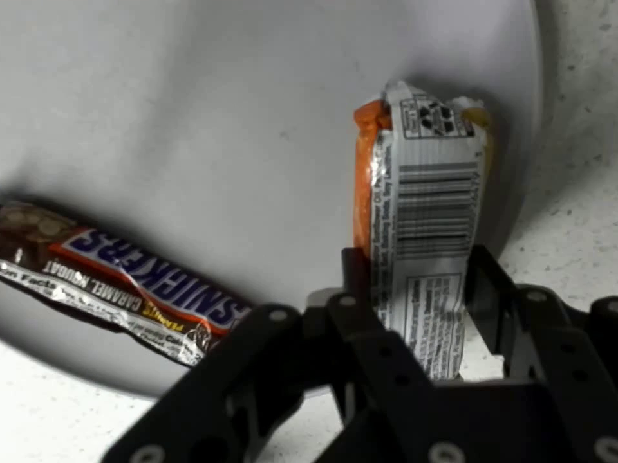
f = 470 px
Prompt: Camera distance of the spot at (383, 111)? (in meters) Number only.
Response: 0.142

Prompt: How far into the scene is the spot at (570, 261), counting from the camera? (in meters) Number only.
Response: 0.199

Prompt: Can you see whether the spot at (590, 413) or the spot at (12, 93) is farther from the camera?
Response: spot at (12, 93)

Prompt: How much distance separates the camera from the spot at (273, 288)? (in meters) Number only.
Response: 0.218

